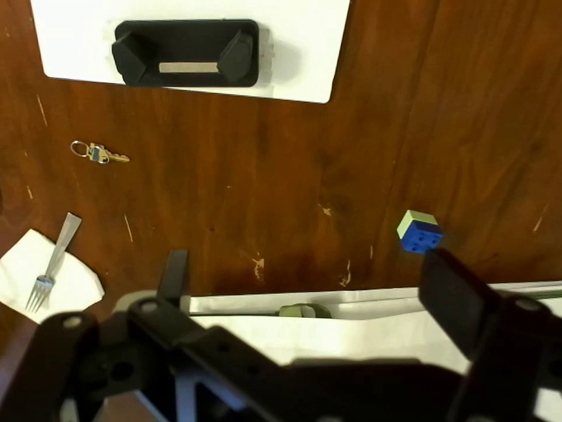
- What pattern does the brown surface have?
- Wood grain with pale scratches
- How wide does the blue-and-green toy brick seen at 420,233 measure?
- around 52 millimetres
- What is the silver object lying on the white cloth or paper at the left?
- It is a fork.
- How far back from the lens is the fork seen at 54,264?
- around 625 millimetres
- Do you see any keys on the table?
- Yes, there is a key on a ring lying on the table.
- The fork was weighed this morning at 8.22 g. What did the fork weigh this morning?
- 8.22 g
